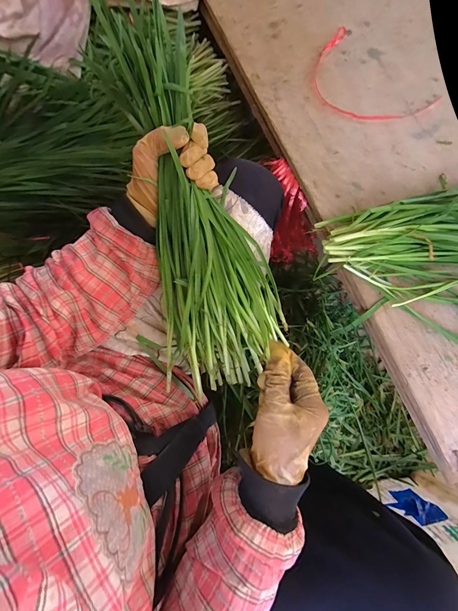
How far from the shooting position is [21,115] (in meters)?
0.453

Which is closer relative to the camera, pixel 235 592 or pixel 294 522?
pixel 235 592

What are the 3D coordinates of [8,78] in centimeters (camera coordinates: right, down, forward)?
(-33.1, -34.1, 41.5)

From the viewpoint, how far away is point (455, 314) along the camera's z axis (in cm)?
35.4

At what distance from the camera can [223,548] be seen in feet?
0.789

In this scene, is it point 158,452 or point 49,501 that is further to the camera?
point 158,452

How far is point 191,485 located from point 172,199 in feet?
1.046

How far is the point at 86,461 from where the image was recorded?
228 millimetres

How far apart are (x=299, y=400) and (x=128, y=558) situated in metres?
0.179

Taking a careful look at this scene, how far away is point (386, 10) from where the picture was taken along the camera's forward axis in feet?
1.477

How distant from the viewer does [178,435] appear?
1.041 ft

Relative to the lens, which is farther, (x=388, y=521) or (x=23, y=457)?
(x=388, y=521)

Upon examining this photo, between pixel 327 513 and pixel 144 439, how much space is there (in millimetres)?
240

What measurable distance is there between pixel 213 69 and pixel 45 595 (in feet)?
2.191

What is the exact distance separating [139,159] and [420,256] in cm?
35.2

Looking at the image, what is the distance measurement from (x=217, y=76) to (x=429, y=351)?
56.2 cm

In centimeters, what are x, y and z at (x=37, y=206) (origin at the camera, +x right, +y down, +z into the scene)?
(-34.5, -17.8, 49.8)

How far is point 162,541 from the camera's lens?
28.4 cm

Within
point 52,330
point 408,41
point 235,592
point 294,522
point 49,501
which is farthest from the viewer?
point 408,41

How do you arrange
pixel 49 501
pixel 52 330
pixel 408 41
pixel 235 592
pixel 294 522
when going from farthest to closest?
1. pixel 408 41
2. pixel 52 330
3. pixel 294 522
4. pixel 235 592
5. pixel 49 501

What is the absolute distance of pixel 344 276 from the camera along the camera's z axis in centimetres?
38.2

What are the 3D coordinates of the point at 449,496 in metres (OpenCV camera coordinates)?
(0.434, 0.376, 0.545)

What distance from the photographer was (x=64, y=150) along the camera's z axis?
48.1cm
